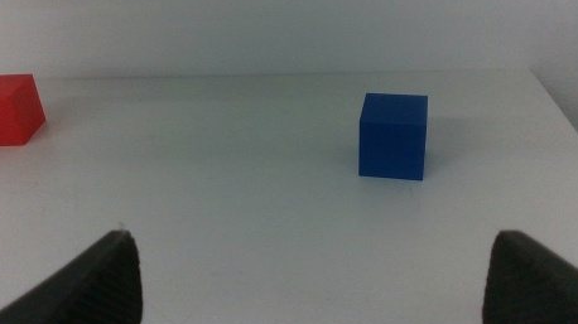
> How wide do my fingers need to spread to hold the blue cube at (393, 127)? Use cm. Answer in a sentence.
The estimated width of the blue cube at (393, 127) is 4.9 centimetres.
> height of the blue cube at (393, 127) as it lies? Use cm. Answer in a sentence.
The blue cube at (393, 127) rises 5.2 centimetres from the table.
